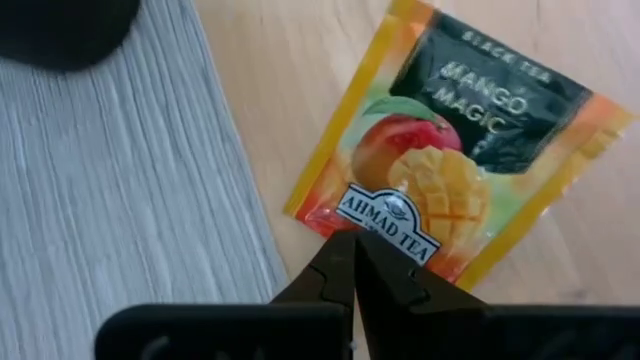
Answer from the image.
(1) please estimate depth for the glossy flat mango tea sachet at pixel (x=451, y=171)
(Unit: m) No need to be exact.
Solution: ~0.09 m.
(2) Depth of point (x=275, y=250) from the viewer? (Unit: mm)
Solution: ~101 mm.
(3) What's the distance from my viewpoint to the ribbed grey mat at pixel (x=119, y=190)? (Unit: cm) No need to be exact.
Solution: ~11 cm.
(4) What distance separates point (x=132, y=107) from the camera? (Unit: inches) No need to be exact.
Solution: ~4 in.
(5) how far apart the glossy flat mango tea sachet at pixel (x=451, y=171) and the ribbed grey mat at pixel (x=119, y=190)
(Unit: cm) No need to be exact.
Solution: ~11 cm.
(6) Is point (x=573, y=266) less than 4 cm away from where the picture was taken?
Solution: No.
